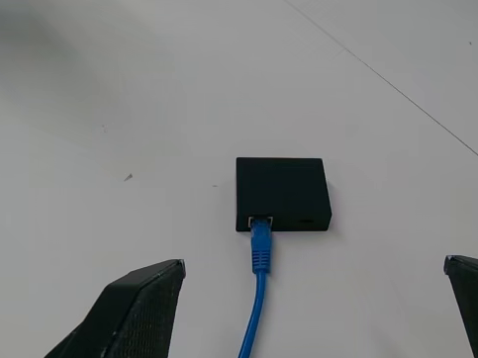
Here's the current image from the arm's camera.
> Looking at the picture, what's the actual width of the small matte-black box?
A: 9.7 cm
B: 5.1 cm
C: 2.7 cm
B
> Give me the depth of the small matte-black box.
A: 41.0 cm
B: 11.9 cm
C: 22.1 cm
C
